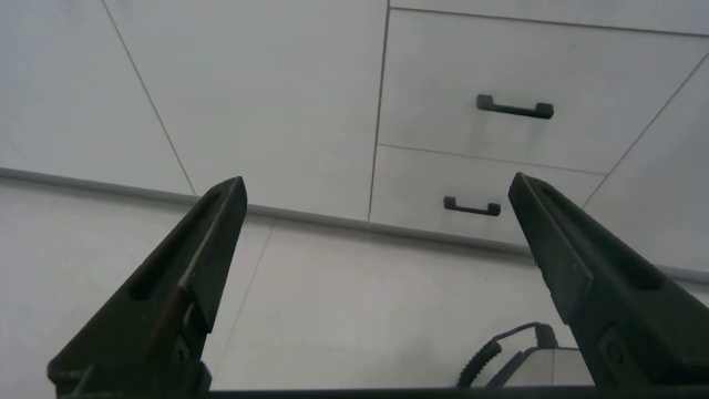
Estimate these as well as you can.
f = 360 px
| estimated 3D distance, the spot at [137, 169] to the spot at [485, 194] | 692 mm |
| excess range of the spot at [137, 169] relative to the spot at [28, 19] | 225 mm |
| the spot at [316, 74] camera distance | 522 mm |
